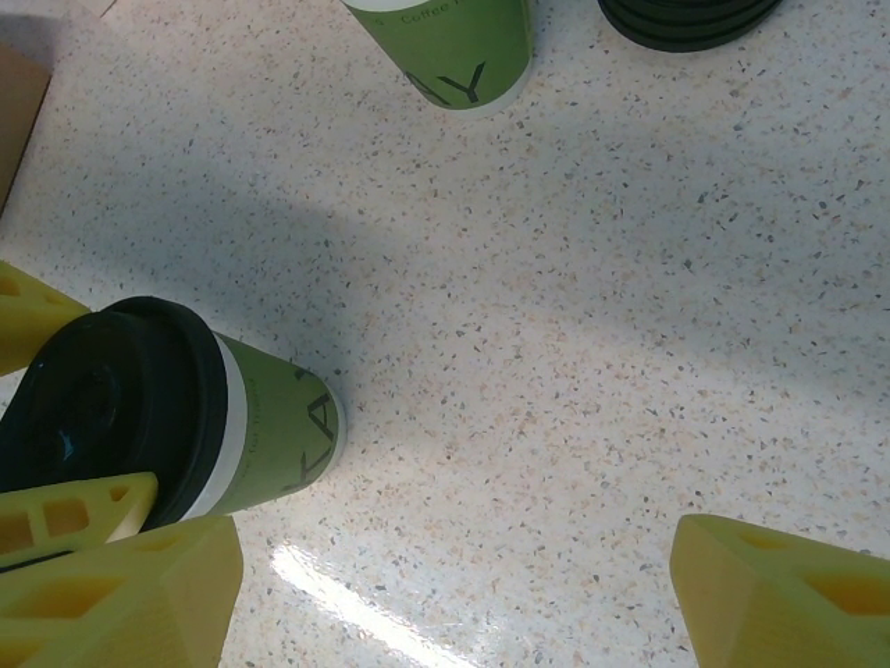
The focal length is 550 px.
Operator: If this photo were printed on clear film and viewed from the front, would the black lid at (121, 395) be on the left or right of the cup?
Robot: Left.
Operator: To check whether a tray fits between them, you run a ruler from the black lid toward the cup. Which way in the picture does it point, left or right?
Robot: Right.
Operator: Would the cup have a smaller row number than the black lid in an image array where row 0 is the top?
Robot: Yes.
